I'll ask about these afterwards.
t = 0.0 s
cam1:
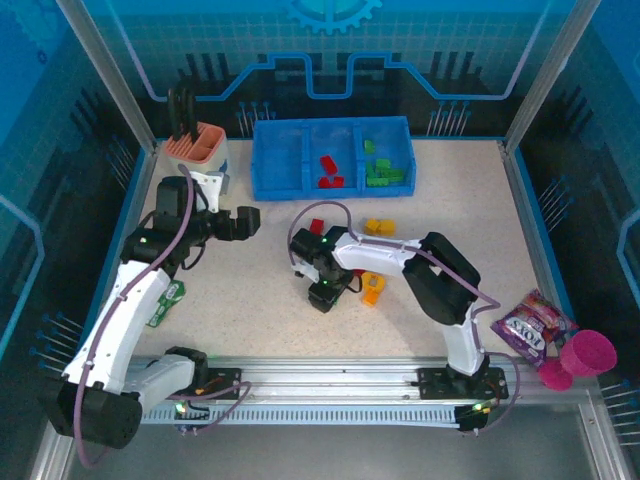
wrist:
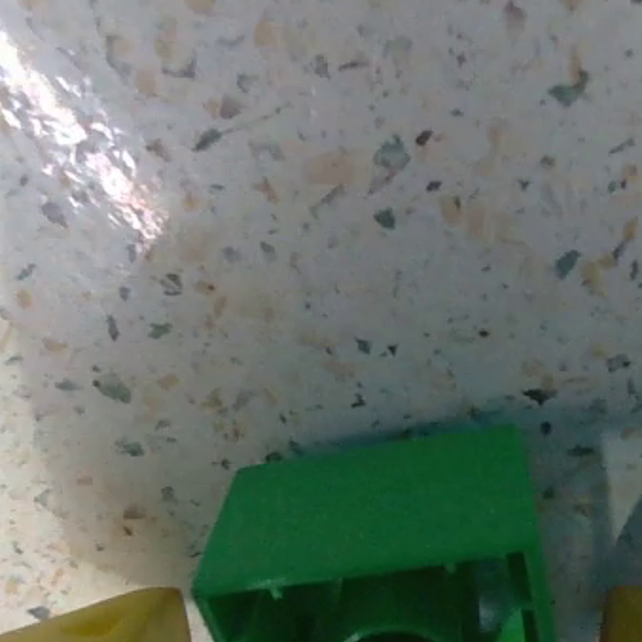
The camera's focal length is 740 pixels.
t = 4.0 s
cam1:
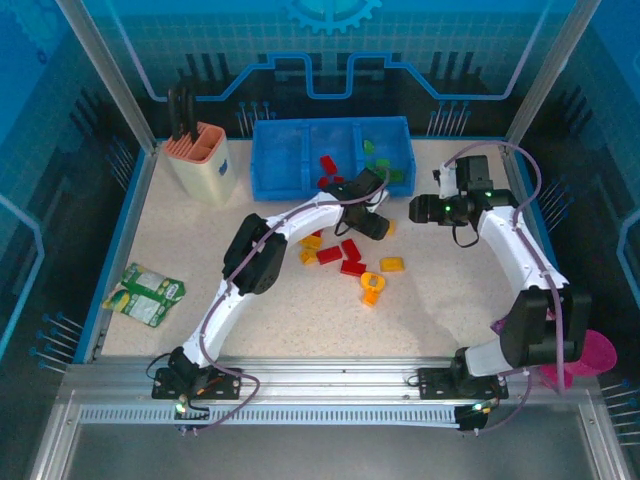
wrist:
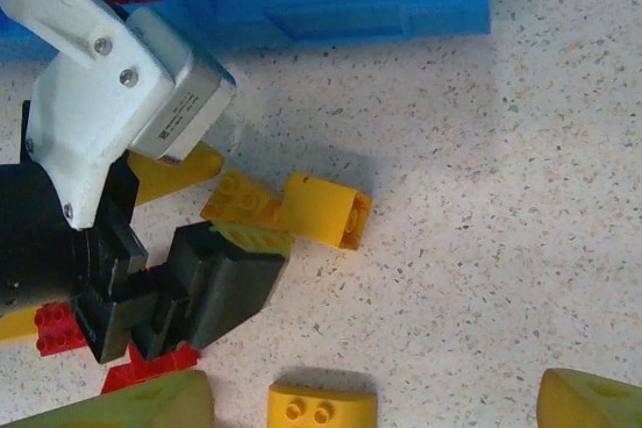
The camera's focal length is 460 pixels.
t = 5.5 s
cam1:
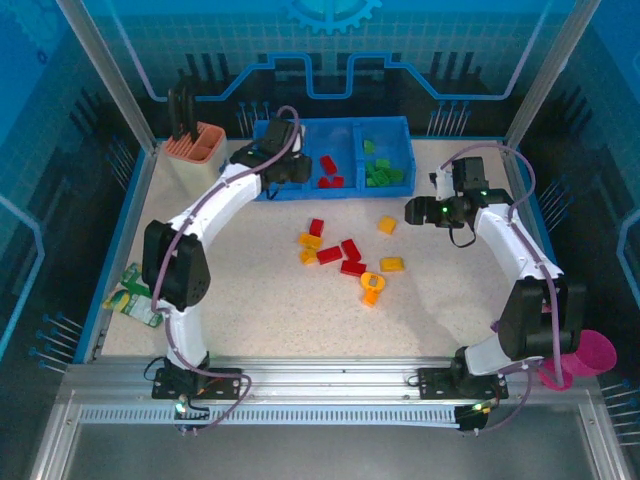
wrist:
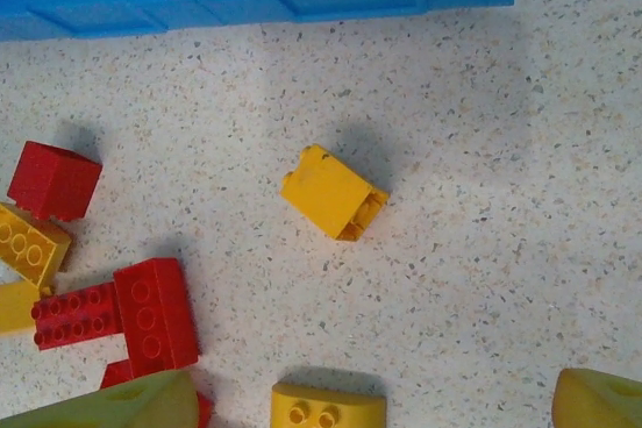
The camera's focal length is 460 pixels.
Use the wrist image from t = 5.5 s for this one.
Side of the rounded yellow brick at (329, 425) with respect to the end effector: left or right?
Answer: left
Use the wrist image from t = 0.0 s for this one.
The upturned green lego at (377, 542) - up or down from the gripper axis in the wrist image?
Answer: up
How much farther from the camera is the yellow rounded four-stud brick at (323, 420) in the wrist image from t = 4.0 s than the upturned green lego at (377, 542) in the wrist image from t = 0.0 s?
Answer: 16.8 cm
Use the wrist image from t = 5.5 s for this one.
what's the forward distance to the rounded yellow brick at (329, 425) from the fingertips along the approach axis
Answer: ~8.6 cm
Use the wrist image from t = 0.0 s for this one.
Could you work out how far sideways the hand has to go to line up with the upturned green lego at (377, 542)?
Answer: left 0.2 cm
